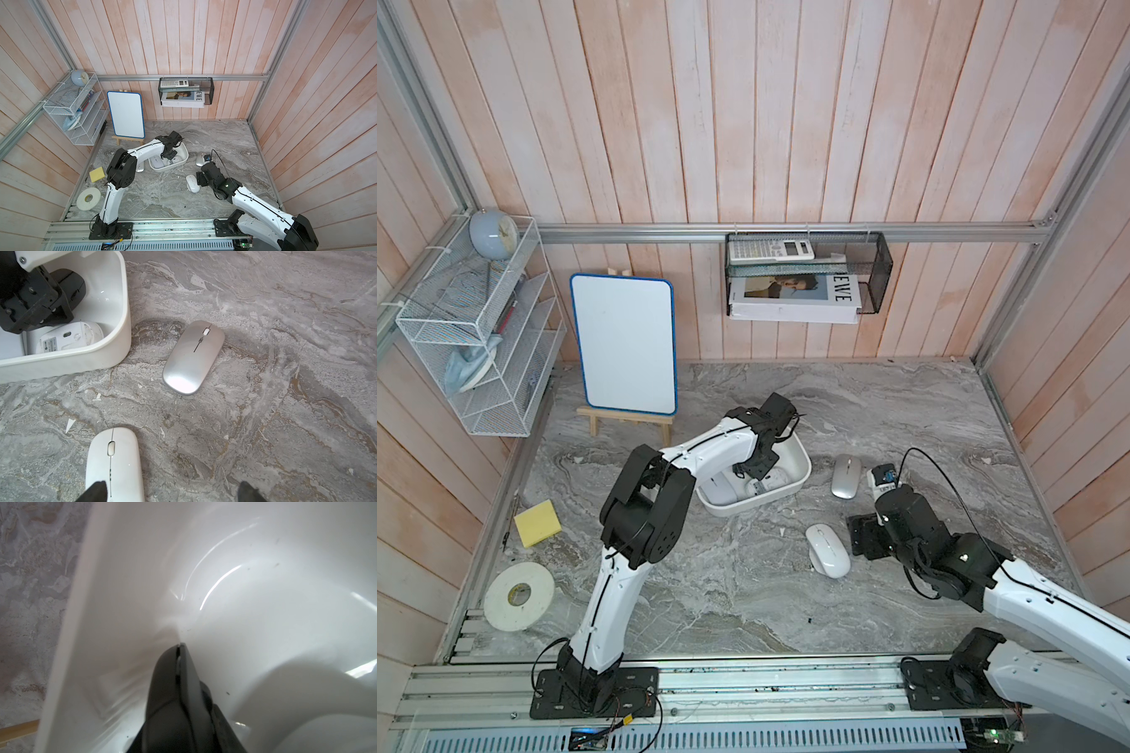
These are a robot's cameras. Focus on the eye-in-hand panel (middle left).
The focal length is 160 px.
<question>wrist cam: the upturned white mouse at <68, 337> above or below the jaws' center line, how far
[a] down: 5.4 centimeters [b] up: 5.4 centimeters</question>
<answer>b</answer>
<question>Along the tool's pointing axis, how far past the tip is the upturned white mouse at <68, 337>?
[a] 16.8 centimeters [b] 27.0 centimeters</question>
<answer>a</answer>
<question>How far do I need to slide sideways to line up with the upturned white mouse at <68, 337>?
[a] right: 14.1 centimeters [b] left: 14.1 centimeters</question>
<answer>b</answer>
